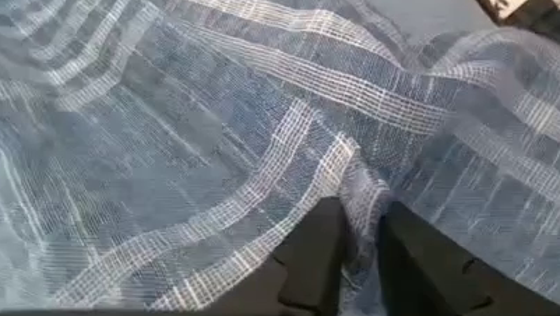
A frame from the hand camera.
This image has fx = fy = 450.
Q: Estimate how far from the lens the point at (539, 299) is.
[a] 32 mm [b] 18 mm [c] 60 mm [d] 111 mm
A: [c] 60 mm
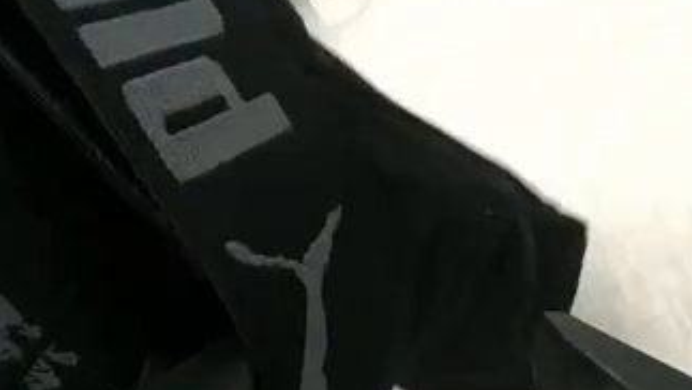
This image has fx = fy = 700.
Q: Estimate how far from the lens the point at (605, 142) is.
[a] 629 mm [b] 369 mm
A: [b] 369 mm
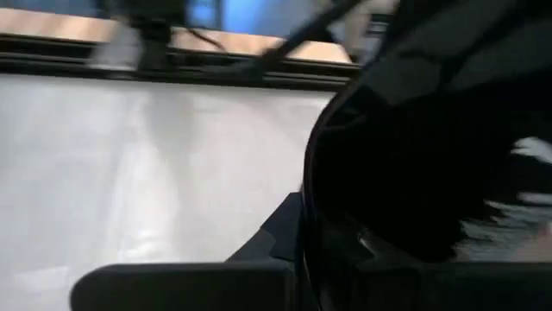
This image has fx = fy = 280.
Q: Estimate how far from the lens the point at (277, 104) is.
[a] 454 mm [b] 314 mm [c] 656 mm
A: [a] 454 mm
